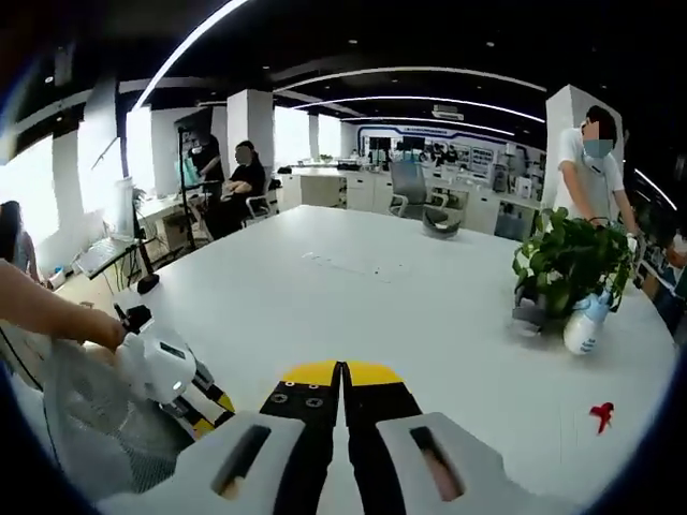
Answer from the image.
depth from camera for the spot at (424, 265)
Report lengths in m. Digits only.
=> 0.68
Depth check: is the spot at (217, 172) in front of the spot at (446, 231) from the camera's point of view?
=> no
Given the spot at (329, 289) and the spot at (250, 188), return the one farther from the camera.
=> spot at (250, 188)
